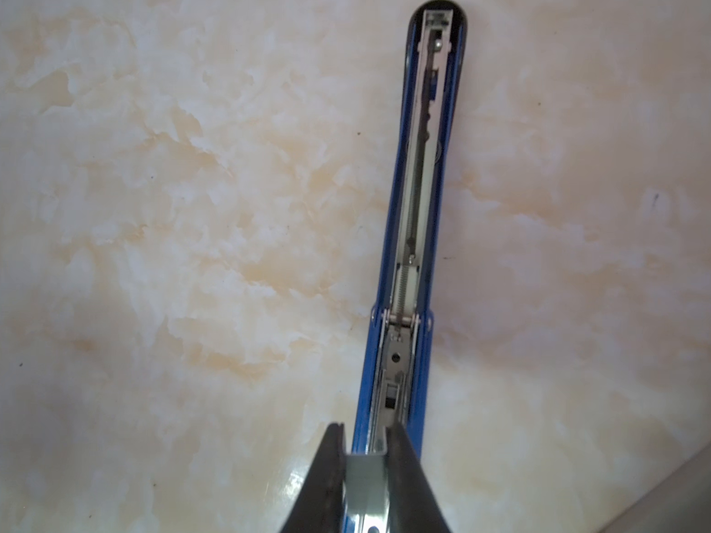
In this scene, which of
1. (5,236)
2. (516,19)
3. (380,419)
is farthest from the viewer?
(5,236)

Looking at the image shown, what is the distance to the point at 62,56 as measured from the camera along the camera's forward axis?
22.3cm

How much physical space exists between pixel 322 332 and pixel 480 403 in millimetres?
87

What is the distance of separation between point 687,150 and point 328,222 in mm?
178

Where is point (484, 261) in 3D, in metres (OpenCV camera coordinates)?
(0.066, -0.002, 0.155)

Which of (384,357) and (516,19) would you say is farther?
(516,19)

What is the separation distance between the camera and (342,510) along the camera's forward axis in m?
0.074

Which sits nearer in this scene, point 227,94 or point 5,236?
point 227,94

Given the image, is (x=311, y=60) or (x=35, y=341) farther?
(x=35, y=341)

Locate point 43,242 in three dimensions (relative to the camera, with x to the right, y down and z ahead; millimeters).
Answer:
(-210, -15, 212)

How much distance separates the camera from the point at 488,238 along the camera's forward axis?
15.6cm

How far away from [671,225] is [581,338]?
0.065 metres

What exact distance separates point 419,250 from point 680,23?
0.169 meters

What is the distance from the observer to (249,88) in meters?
0.191

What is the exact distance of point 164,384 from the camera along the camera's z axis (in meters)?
0.185

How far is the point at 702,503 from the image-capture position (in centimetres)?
12.3

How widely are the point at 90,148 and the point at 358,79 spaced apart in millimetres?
185

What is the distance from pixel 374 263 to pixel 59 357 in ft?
0.692

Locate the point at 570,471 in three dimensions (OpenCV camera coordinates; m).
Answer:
(0.101, 0.089, 0.140)

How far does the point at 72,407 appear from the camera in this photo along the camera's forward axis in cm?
19.6

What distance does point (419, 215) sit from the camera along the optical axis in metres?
0.139

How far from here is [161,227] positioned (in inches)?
7.66

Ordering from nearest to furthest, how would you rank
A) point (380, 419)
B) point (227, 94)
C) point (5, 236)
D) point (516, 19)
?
point (380, 419)
point (516, 19)
point (227, 94)
point (5, 236)
